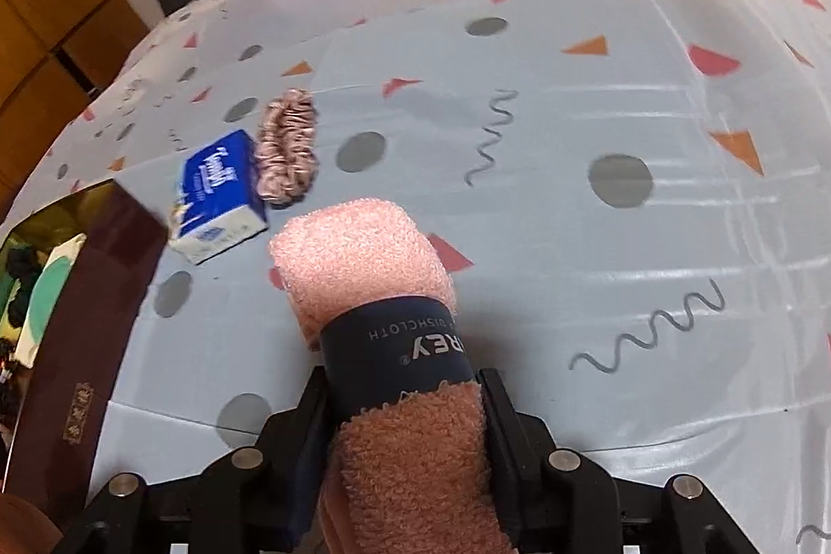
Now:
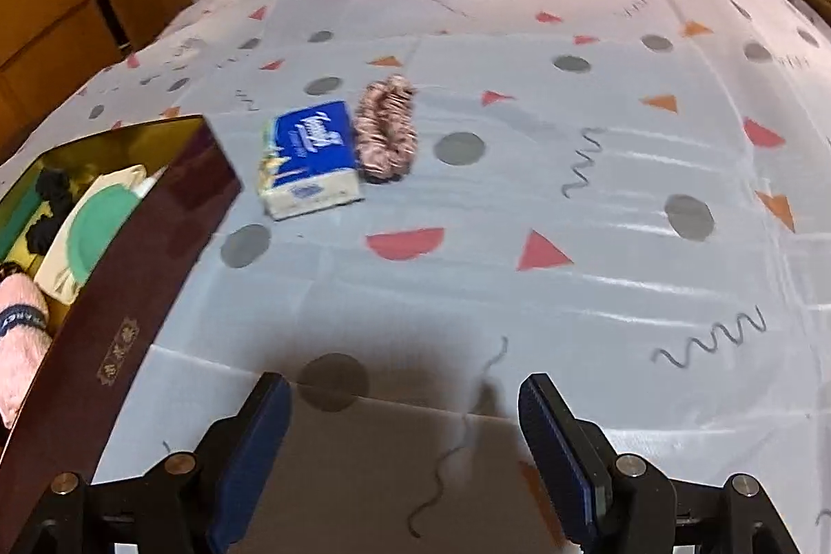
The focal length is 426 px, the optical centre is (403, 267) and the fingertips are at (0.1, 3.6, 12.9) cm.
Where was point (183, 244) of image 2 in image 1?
[126, 301]
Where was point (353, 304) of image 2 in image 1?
[259, 342]
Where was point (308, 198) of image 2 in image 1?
[214, 240]
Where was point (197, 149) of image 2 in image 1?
[123, 208]
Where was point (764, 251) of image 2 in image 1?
[722, 206]
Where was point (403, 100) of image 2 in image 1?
[300, 113]
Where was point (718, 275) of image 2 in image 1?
[659, 247]
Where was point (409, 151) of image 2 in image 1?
[300, 170]
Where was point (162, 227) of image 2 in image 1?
[103, 290]
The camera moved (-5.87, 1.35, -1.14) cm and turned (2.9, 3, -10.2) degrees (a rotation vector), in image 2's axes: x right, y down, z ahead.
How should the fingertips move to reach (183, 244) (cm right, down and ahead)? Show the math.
In image 1: (126, 301)
Lens distortion: too large to triangulate
Depth ≈ 20.8 cm
Right of the camera ≈ -11.9 cm
Down from the camera ≈ -1.2 cm
Offset = (right, down, depth) - fingertips = (-11.9, -1.2, 20.8) - (0.1, 3.6, 12.9) = (-12.0, -4.8, 7.9) cm
Between the fingers? no
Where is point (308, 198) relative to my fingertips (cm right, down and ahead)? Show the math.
In image 1: (214, 240)
Lens distortion: too large to triangulate
Depth ≈ 22.1 cm
Right of the camera ≈ -5.1 cm
Down from the camera ≈ -3.6 cm
Offset = (right, down, depth) - fingertips = (-5.1, -3.6, 22.1) - (0.1, 3.6, 12.9) = (-5.2, -7.2, 9.2) cm
Between the fingers? no
